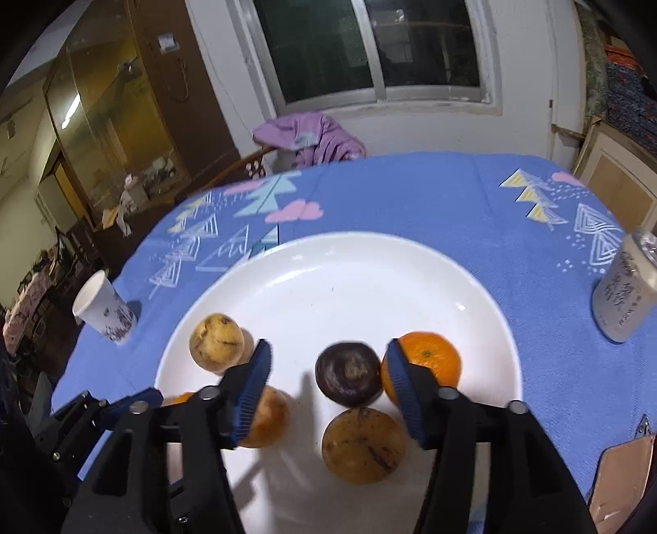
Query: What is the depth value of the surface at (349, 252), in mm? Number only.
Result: 225
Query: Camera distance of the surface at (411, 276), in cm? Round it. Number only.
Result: 20
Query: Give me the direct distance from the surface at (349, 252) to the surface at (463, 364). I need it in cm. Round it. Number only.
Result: 13
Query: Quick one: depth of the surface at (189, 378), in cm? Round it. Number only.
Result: 17
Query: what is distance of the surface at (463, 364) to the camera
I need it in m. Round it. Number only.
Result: 0.14
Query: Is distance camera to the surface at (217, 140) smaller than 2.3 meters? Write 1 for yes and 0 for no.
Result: 1
